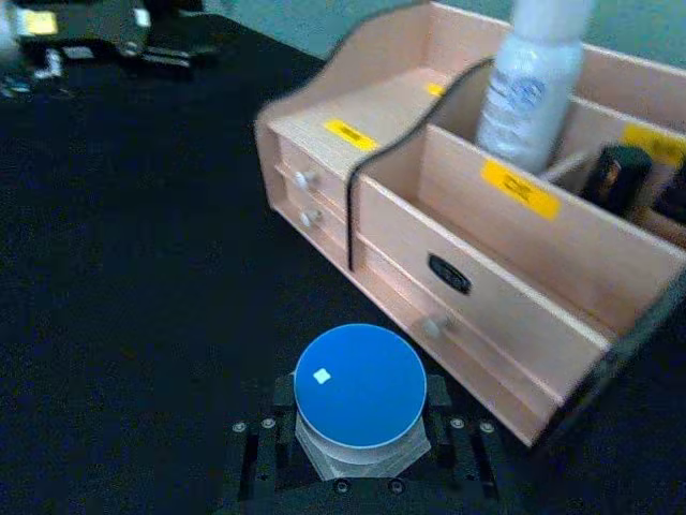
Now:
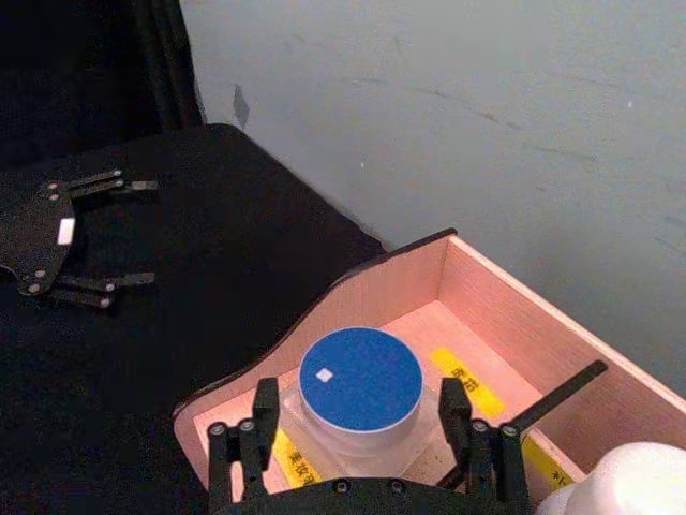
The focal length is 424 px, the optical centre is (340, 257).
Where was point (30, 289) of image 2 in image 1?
[128, 52]
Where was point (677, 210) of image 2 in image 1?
out of view
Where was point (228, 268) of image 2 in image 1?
[248, 104]
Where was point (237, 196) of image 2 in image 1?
[241, 61]
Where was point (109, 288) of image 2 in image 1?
[184, 54]
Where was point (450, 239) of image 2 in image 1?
[432, 4]
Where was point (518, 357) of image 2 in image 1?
hidden
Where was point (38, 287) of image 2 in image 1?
[133, 52]
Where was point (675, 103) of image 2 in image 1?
out of view
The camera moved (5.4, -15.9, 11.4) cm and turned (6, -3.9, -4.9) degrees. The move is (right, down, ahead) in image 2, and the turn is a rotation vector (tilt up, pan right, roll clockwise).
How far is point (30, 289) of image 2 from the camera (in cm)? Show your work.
Same point in image 1: (128, 52)
Lens distortion: small
Without the rotation = (128, 52) rotated by (-6, 3.9, 4.9) degrees = (186, 95)
Shift in y = 95 - 289 = -194 px
Pixels from centre = 95 - 257 = -162 px
Depth = (focal length * move down - pixels from centre * move ahead) / shift = (424 * (-15.9) - (-162) * 11.4) / (-194) = (-6741.6 - (-1846.8)) / (-194) = -4894.8 / (-194) = 25.2 cm
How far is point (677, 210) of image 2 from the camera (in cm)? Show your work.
Same point in image 1: out of view, so can't triangulate
Estimated depth ≈ 22.4 cm
